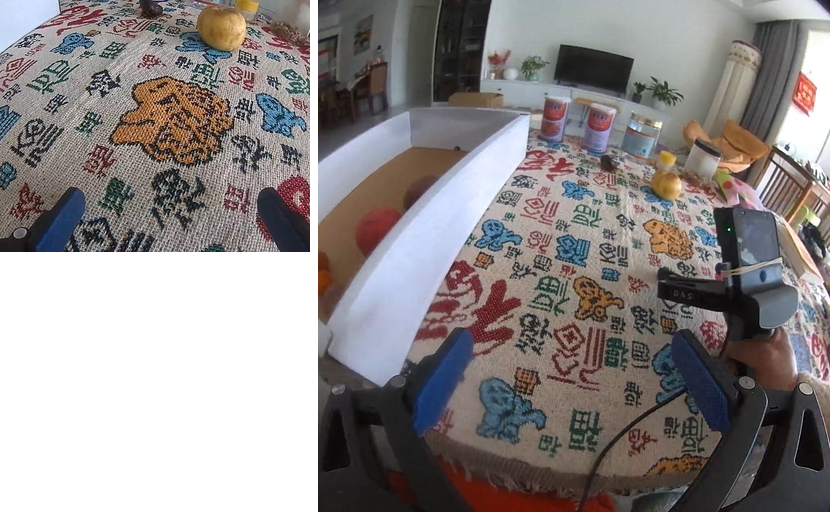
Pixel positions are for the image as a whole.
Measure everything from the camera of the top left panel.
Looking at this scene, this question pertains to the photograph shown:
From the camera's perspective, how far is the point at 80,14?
0.319 metres

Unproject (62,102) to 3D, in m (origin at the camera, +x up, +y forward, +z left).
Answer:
(0.021, 0.170, 0.083)

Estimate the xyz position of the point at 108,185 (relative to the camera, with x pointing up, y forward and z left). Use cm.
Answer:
(-3.8, 12.3, 2.9)

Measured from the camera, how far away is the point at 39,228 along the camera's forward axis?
0.221 ft

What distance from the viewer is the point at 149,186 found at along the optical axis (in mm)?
124

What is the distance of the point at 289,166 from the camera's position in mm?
133

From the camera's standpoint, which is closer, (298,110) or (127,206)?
(127,206)

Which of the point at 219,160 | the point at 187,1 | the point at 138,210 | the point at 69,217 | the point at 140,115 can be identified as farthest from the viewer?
the point at 187,1

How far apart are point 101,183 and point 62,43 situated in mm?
214

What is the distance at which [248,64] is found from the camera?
22.7 centimetres

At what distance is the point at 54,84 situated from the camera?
188mm

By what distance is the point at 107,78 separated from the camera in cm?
19.1

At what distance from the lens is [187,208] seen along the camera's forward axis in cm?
11.6

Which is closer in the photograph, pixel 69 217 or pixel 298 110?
pixel 69 217

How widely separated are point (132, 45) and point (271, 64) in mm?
183

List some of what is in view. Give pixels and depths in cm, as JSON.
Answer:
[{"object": "cloth", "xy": [133, 67], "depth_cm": 20.6}, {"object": "yellow fruit", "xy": [221, 27], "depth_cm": 20.9}]

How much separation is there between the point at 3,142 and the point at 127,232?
0.424 feet

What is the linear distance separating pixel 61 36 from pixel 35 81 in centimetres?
10.8
